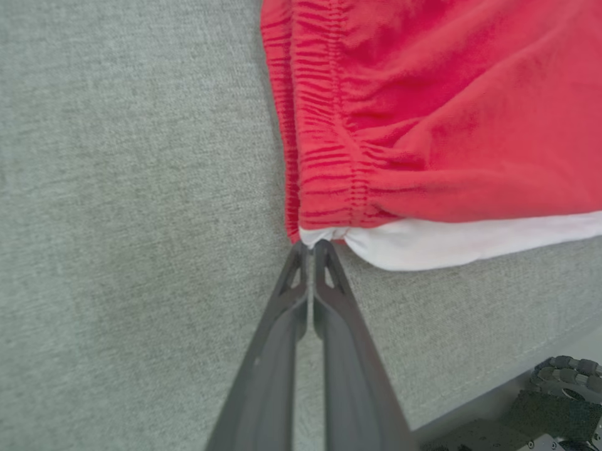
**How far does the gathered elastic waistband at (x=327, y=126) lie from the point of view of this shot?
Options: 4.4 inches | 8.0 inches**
4.4 inches

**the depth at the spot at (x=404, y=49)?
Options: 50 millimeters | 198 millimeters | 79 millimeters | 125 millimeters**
125 millimeters

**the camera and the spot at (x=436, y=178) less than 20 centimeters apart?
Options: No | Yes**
Yes

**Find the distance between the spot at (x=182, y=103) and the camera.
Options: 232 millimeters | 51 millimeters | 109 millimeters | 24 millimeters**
109 millimeters

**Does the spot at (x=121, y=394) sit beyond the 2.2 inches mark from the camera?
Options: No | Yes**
Yes

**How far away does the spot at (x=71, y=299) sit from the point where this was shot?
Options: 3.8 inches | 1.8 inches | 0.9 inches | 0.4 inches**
3.8 inches

